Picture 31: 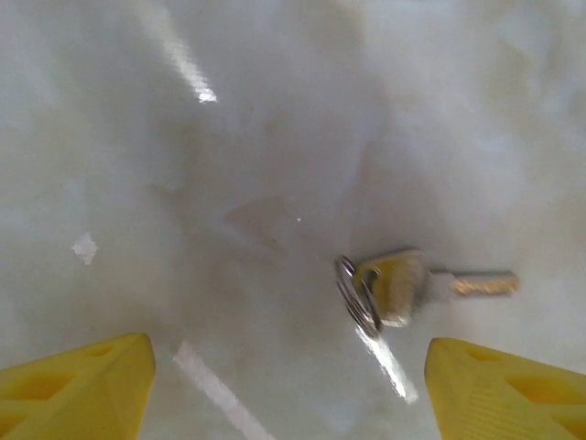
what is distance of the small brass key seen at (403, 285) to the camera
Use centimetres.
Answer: Close to 10.3 centimetres.
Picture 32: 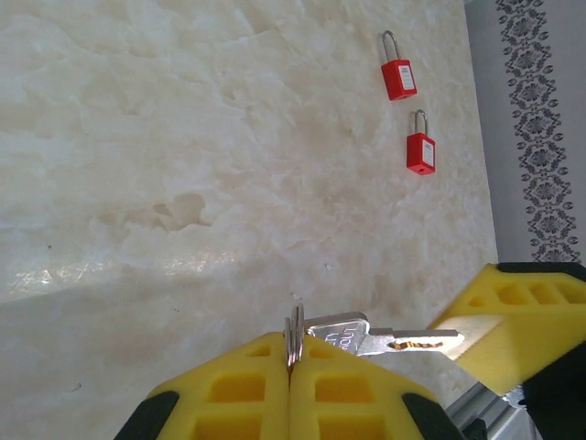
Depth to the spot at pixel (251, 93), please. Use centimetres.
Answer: About 31.8 centimetres.
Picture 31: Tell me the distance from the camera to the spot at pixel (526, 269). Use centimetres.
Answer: About 11.0 centimetres.
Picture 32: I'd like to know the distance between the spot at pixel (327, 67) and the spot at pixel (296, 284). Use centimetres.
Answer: It comes to 23.5 centimetres.
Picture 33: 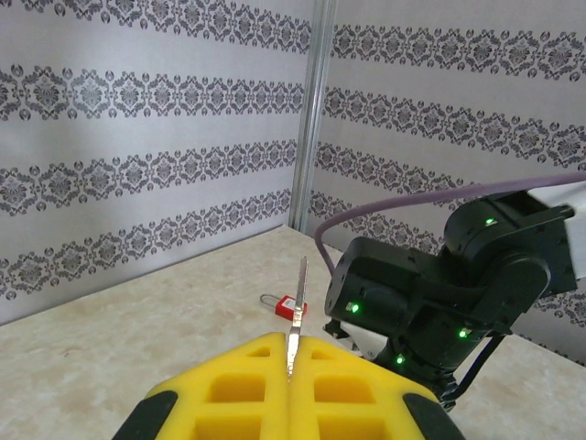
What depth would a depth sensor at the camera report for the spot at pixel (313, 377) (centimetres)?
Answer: The spot at pixel (313, 377) sits about 7.0 centimetres away.
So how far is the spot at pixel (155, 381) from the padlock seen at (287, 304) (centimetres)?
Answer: Somewhere around 24.8 centimetres.
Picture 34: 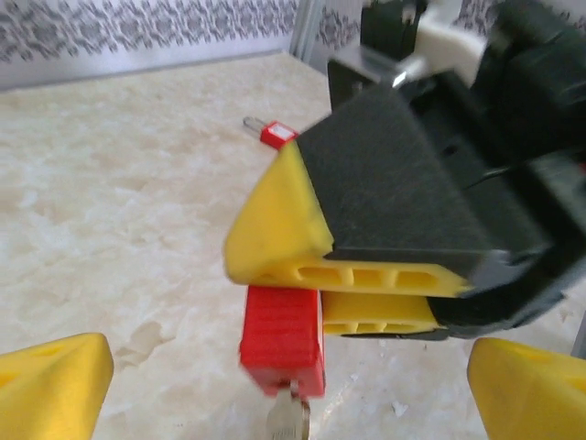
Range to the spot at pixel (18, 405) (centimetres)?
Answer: The depth is 6.4 centimetres.
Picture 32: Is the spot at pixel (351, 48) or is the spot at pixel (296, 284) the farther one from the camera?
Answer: The spot at pixel (351, 48) is farther.
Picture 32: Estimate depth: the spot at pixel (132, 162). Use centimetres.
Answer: Its depth is about 24.6 centimetres.
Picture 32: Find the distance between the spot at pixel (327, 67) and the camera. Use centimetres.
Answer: It's roughly 38.8 centimetres from the lens.
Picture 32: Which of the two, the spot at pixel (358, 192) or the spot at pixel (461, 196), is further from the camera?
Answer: My answer is the spot at pixel (461, 196).
